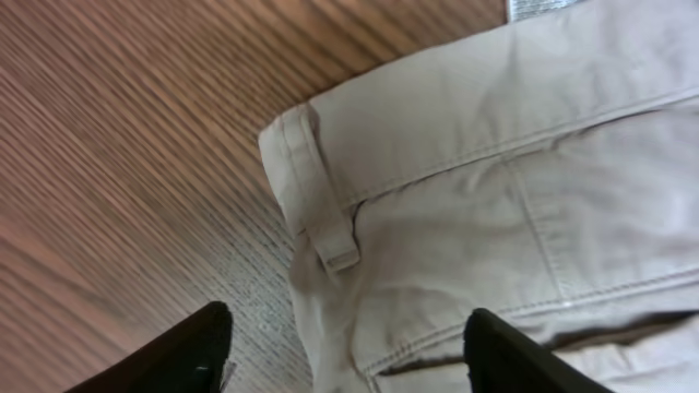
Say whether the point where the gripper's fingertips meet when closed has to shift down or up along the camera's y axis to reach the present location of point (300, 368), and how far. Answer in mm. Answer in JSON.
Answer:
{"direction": "down", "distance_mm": 37}

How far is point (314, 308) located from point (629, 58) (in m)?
0.143

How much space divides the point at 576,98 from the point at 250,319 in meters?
0.148

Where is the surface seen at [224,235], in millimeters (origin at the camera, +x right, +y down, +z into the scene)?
(-51, 15, 143)

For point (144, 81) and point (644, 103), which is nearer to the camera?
point (644, 103)

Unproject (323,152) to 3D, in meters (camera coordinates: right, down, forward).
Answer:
(-0.010, -0.017, 0.134)

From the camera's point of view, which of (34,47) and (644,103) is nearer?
(644,103)

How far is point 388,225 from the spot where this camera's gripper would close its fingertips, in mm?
48

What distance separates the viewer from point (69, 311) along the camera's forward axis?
157 millimetres

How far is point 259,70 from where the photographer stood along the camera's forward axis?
5.21 inches

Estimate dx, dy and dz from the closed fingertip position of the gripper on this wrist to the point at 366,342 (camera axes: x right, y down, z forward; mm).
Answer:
(7, 22, 42)

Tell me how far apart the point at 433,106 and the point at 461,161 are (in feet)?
0.073

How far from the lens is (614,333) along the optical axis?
127 mm

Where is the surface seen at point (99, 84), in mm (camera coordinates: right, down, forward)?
(-100, -45, 141)

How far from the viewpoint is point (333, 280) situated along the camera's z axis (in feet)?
0.451

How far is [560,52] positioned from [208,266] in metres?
0.154

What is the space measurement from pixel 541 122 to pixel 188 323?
0.407 feet

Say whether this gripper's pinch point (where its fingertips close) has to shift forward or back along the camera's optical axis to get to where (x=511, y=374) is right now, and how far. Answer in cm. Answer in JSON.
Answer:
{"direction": "back", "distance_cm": 2.4}

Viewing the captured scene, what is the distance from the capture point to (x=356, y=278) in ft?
0.447

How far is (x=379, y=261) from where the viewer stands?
0.443 feet

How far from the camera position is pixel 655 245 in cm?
12.4

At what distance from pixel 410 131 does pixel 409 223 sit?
34 millimetres

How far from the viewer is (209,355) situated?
0.082 meters

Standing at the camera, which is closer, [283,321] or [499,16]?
[499,16]

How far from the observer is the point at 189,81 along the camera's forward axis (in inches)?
5.36
